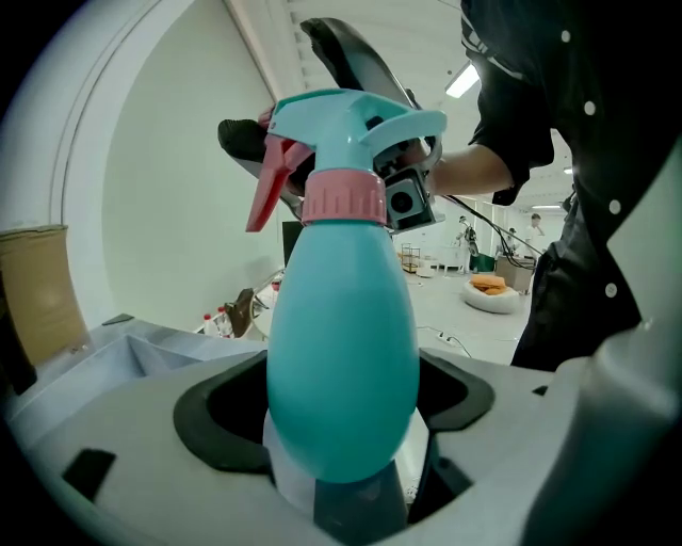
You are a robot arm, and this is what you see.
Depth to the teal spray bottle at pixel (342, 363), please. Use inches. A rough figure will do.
2 inches

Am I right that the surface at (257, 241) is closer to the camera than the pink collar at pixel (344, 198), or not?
no

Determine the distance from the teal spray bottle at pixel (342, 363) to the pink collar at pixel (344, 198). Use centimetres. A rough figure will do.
7 centimetres

